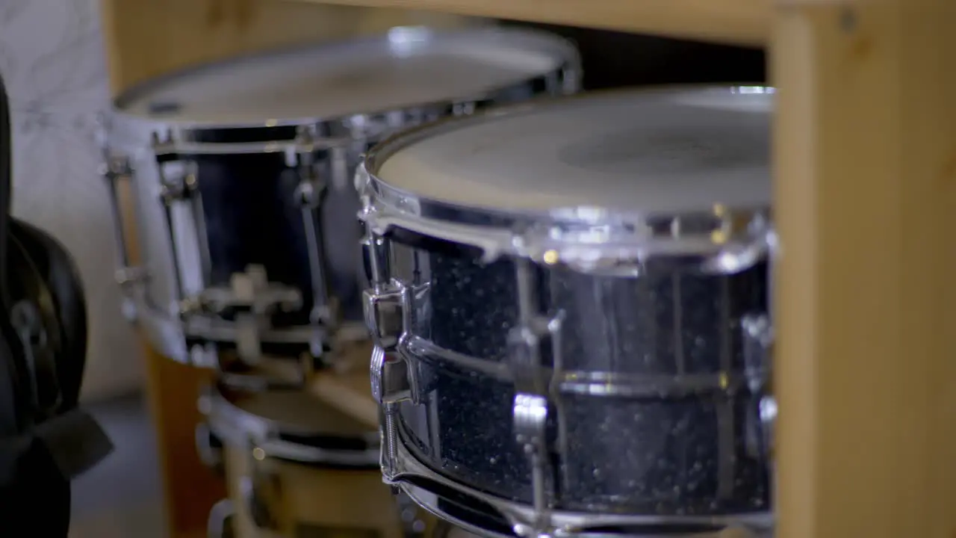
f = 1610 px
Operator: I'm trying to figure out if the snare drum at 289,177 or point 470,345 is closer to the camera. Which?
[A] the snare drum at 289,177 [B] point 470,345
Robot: B
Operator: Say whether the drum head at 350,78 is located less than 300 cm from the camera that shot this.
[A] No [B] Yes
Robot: B
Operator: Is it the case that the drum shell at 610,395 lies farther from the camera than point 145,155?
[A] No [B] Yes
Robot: A
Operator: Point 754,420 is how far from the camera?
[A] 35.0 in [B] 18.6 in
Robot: A
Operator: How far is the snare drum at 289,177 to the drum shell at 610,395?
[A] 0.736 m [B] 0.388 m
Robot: B
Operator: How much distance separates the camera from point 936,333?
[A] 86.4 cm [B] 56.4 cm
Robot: A
